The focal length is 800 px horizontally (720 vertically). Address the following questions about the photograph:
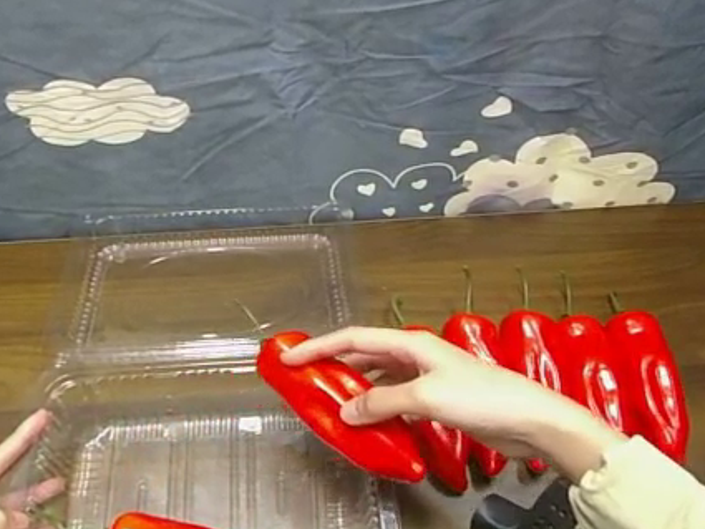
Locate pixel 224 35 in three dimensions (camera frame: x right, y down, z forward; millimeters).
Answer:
(-87, -172, 530)

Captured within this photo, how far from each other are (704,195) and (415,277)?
27.1 centimetres

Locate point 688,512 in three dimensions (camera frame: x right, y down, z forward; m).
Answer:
(0.148, 0.121, 0.376)

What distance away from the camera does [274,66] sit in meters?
0.561

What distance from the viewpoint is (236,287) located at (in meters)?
0.639

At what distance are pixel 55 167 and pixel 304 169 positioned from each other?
0.196m

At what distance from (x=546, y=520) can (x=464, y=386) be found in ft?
0.264

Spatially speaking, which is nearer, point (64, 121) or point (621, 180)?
point (64, 121)

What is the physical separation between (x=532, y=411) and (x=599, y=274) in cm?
27.2

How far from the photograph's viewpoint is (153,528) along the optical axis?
1.571ft

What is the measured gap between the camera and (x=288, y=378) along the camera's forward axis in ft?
1.550

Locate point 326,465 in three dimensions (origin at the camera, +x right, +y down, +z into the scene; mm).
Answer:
(-18, 148, 549)

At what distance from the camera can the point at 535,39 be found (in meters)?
0.557

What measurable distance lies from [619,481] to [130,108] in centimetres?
40.9

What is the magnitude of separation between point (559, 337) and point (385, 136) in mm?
209

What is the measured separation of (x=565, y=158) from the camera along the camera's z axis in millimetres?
649

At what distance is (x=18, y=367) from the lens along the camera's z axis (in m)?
0.586

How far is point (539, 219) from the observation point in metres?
0.703

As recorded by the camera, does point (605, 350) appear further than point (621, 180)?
No

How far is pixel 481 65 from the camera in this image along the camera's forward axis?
571 millimetres
